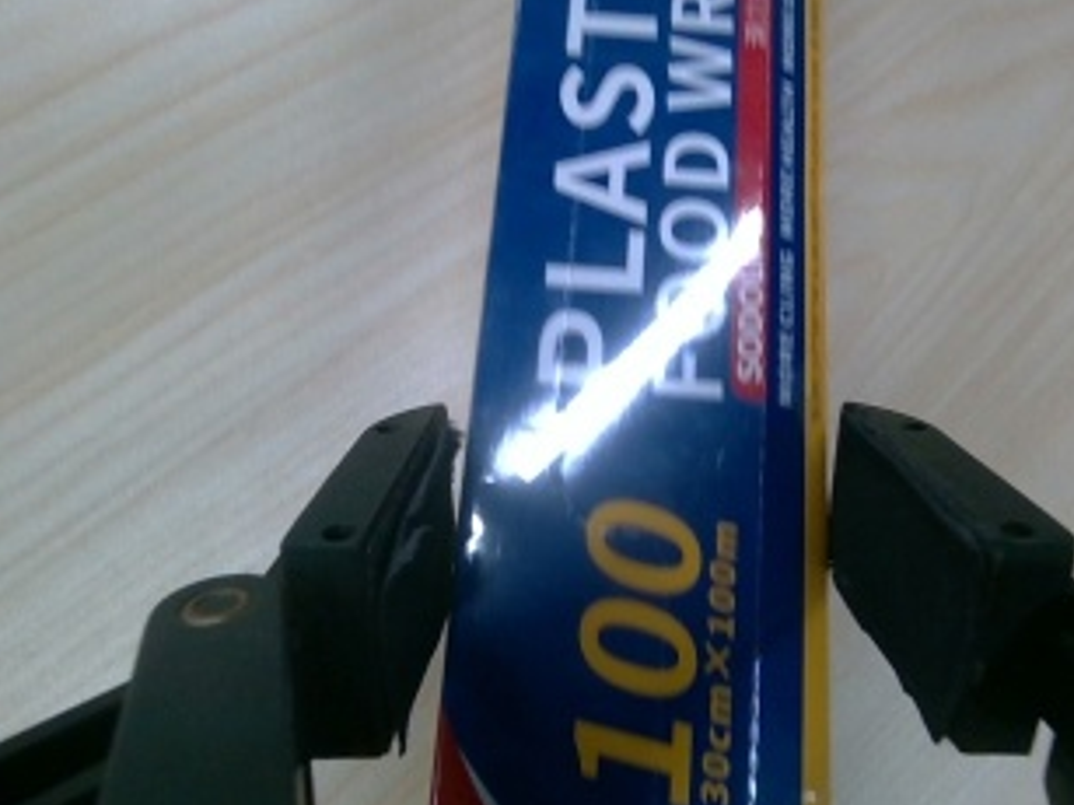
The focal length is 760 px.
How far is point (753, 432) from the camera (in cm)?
8.8
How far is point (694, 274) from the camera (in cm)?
9.3
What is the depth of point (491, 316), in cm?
9.3
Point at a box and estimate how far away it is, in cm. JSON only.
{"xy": [634, 691], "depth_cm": 8.0}
